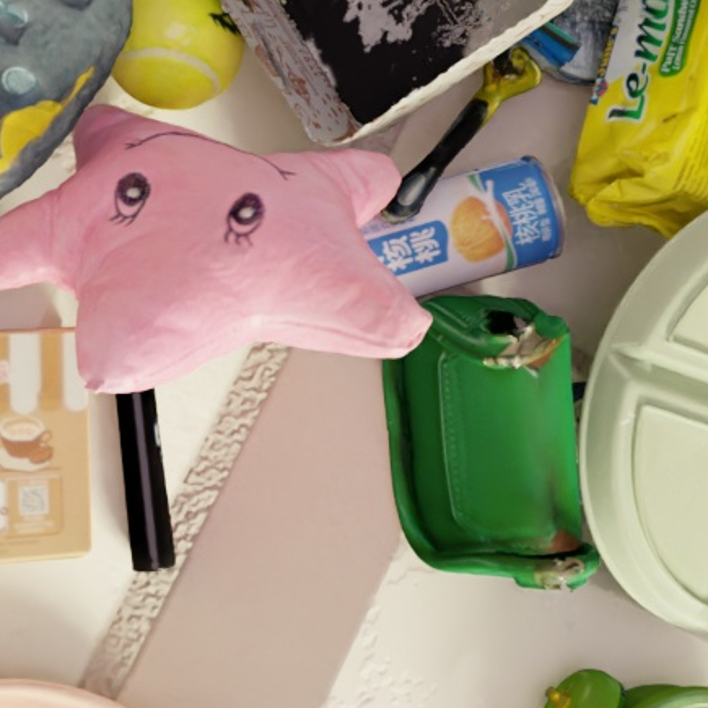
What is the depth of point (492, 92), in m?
0.697
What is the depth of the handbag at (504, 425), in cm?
67.8
